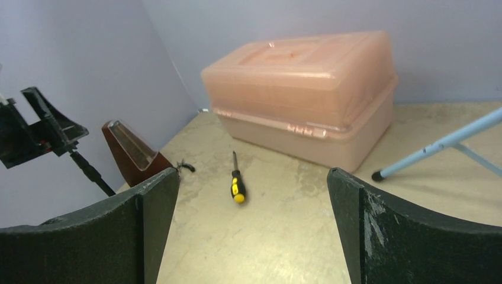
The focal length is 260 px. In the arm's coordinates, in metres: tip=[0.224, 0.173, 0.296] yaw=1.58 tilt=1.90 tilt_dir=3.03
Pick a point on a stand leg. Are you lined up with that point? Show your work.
Stand leg: at (438, 145)
Going straight down, the gripper lands: below the image
Gap right in the image ≈ 0.195 m
Gap up in the image ≈ 0.160 m
Image right, in the arm's axes = (cos(yaw), sin(yaw)) = (cos(1.58), sin(1.58)) = (-0.009, 1.000)
Image up, in the arm's axes = (-sin(yaw), cos(yaw)) = (-1.000, -0.009)
Move = gap right × image right + gap up × image up = 0.195 × (-0.009, 1.000) + 0.160 × (-1.000, -0.009) = (-0.162, 0.194) m
Goal = tip + move = (0.224, 0.173) + (-0.162, 0.194) = (0.062, 0.367) m
Distance to move = √((-0.162)² + 0.194²) = 0.253 m
Lined up (within 0.02 m)? 0.253 ≥ 0.02, so no
